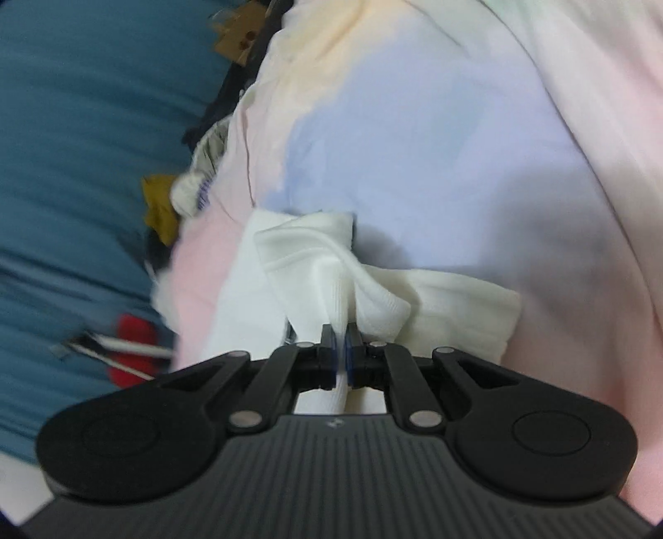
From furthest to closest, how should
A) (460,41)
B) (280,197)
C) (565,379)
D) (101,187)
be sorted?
(101,187) → (280,197) → (460,41) → (565,379)

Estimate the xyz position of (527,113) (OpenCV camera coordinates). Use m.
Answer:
(0.098, -0.076, 0.123)

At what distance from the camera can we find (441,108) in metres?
0.17

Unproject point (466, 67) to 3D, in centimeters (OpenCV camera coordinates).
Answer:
(8.1, -12.2, 15.4)

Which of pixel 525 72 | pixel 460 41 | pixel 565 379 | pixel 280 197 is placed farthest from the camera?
pixel 280 197

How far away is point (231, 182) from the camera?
1.348 feet

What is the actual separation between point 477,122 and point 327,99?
165 mm

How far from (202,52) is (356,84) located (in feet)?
4.97

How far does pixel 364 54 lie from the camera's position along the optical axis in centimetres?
23.3

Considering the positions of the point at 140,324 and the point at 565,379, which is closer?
the point at 565,379

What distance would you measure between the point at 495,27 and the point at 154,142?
1524mm

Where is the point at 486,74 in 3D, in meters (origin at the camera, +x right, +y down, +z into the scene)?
(0.088, -0.111, 0.143)

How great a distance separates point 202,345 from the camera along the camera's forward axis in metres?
0.36

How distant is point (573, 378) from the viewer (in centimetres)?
9.2

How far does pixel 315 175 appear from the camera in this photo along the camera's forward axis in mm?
261

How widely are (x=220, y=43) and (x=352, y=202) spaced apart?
4.462ft

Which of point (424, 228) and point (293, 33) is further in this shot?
point (293, 33)

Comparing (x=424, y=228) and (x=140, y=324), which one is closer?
(x=424, y=228)

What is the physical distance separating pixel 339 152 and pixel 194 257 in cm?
31.5

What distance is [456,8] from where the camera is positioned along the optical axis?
0.15 m

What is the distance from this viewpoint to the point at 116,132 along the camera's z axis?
3.593ft

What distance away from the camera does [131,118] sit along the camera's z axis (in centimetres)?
112.0
